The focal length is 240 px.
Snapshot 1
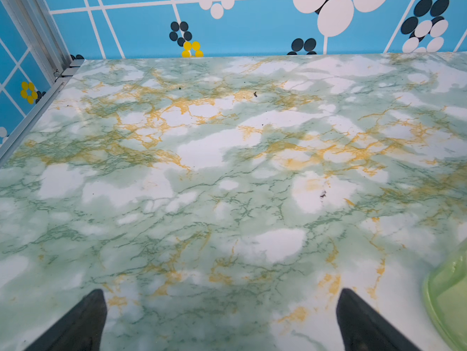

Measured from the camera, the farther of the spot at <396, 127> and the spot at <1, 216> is the spot at <396, 127>.
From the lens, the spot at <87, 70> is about 343 millimeters away.
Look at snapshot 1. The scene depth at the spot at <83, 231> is 189 millimeters.
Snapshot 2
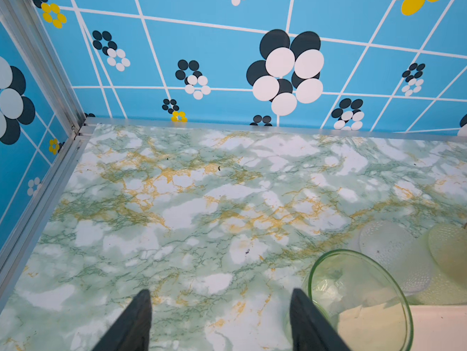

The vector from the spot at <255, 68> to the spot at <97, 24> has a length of 292 millimeters.
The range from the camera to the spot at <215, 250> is 366 millimeters.
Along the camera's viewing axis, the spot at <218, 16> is 391 millimeters out.
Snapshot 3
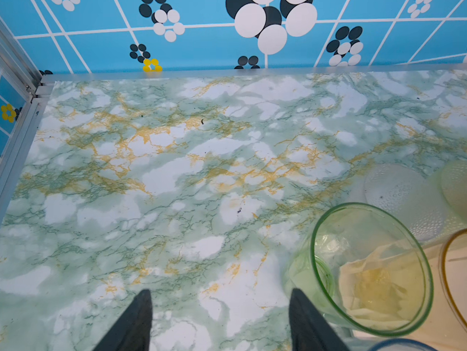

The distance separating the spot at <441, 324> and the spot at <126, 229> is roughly 314 millimeters.
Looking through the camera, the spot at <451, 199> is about 262 millimeters away.
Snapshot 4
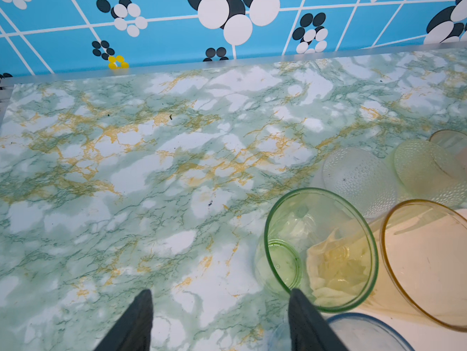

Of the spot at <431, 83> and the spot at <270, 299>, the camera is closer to the spot at <270, 299>.
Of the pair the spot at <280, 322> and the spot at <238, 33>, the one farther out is the spot at <238, 33>.
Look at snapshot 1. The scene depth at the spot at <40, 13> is 328 millimeters.
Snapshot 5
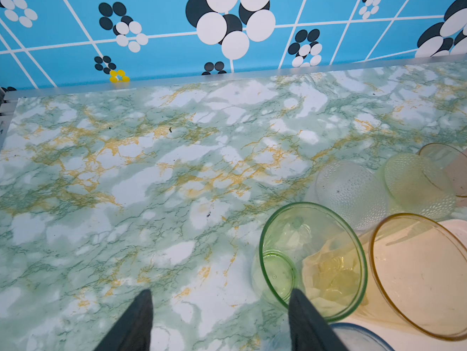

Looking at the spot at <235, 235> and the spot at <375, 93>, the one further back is the spot at <375, 93>.
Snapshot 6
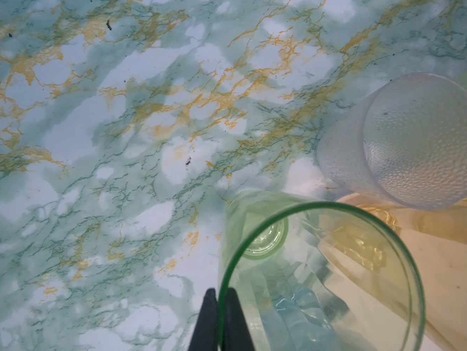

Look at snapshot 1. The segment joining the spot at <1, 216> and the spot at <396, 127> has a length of 404 millimeters.
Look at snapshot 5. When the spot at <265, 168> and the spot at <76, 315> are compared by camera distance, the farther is the spot at <265, 168>.
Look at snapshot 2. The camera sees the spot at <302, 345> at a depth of 84 millimeters.
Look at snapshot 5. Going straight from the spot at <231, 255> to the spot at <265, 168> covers 140 millimeters.
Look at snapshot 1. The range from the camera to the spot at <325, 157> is 249 millimeters.
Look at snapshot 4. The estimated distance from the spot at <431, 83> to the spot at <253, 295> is 504 millimeters.
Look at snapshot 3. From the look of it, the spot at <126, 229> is 307 millimeters from the camera.
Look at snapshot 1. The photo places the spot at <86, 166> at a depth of 231 millimeters.
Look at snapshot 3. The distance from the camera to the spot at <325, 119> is 420 millimeters.
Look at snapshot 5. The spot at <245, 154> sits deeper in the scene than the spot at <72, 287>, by 112 millimeters.
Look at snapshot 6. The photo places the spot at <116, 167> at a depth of 232 millimeters.
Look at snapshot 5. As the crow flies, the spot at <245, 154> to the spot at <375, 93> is 302 millimeters.
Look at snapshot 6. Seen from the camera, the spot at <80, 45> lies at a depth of 228 millimeters.
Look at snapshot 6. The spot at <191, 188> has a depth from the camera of 238 millimeters.
